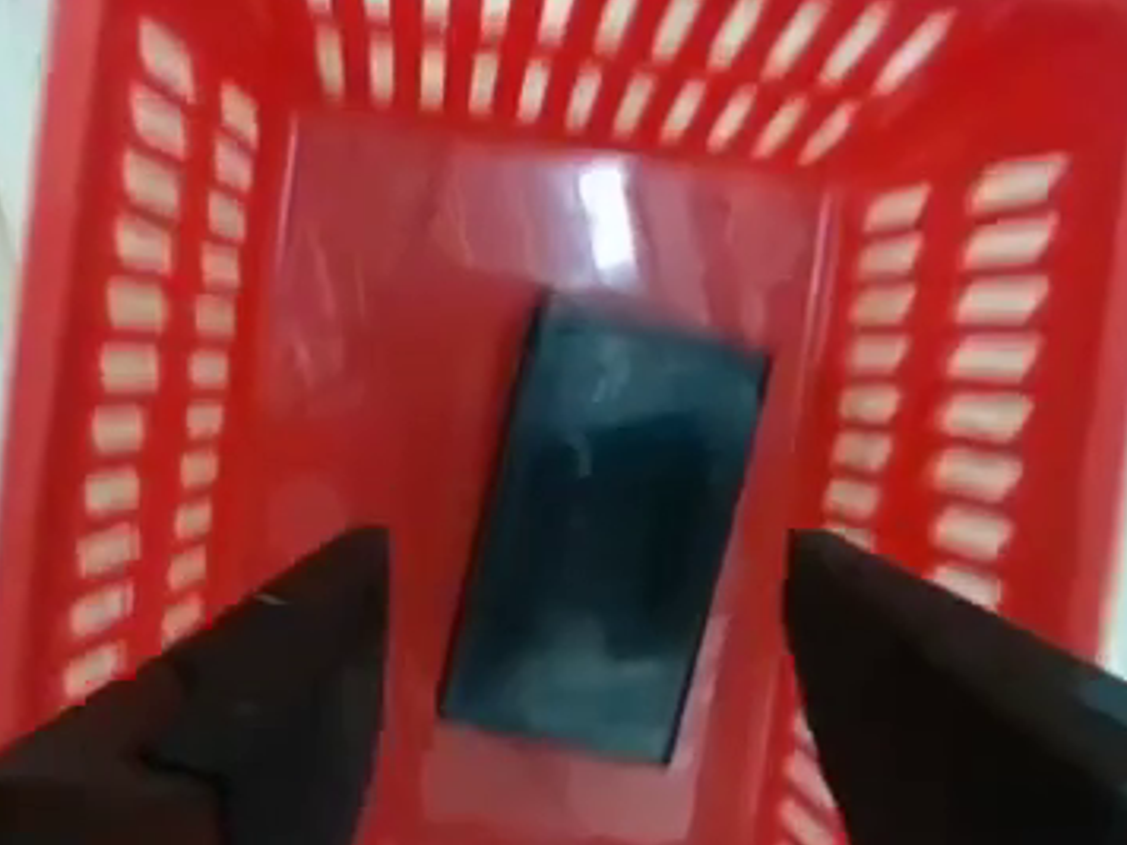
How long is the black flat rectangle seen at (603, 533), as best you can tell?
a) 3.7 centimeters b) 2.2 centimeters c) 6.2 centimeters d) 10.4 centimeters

c

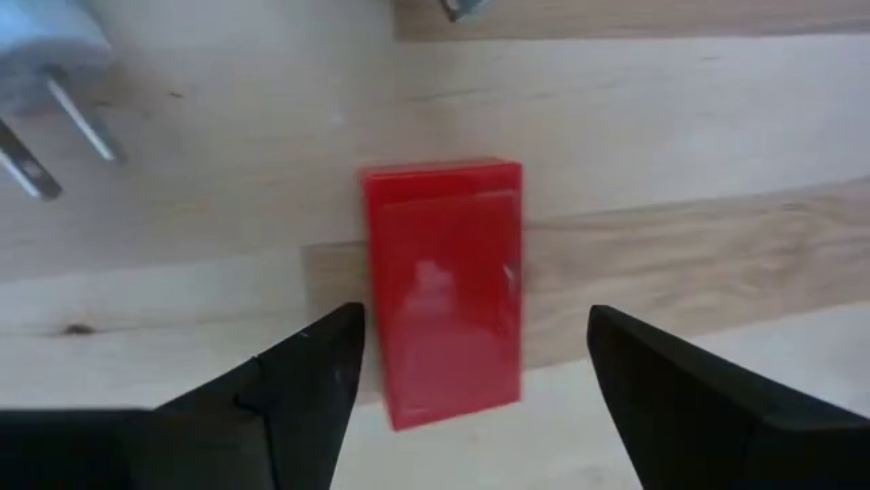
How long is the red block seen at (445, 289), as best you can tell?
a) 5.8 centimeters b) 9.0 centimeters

a

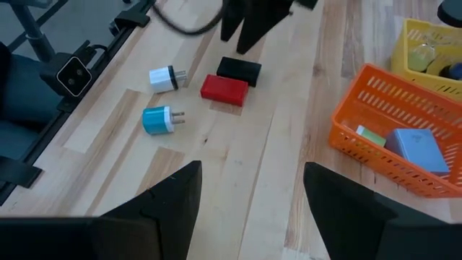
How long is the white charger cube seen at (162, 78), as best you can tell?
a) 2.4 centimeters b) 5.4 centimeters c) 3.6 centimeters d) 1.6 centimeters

b

